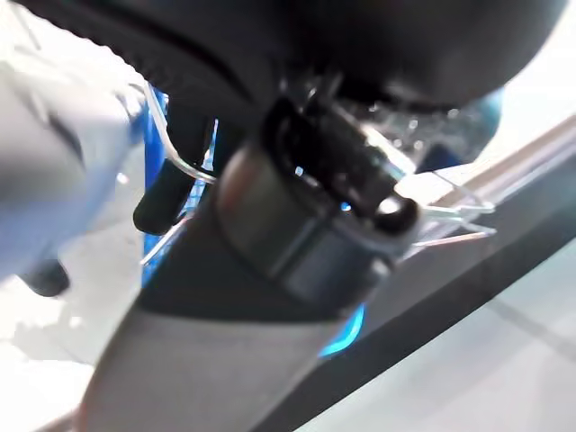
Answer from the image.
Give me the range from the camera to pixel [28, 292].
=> about 47.2cm
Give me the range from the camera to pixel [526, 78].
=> about 67.7cm
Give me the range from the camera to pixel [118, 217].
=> about 49.2cm
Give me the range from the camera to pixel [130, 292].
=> about 52.4cm
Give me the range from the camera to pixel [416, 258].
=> about 57.1cm
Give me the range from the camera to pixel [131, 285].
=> about 52.2cm
